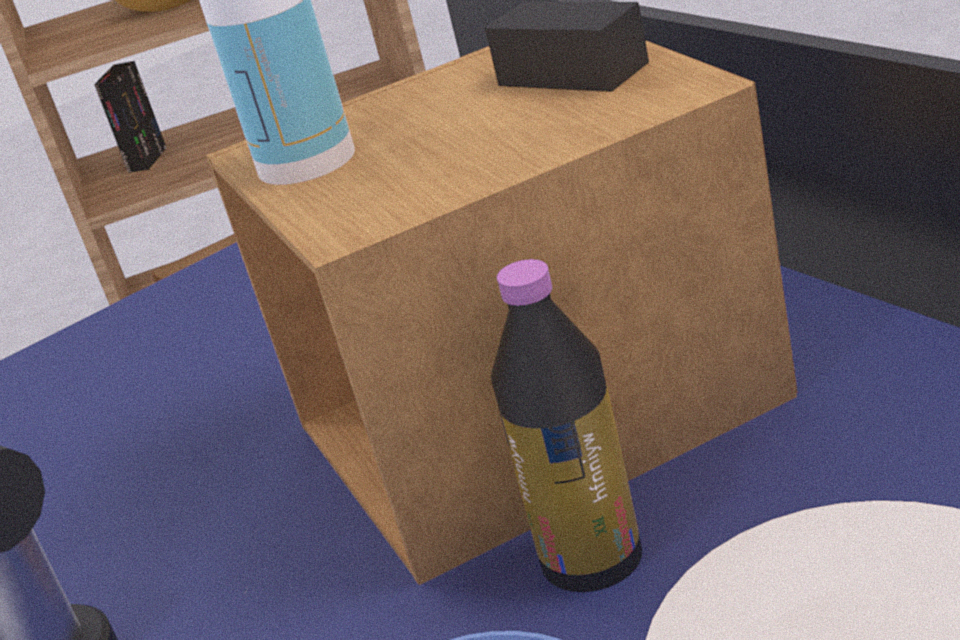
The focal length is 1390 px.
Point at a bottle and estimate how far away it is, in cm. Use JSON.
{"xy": [562, 438], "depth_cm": 82.7}
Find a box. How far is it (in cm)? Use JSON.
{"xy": [568, 45], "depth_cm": 94.1}
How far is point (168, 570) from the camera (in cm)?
100.7
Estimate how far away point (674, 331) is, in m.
0.943
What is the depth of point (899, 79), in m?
1.074
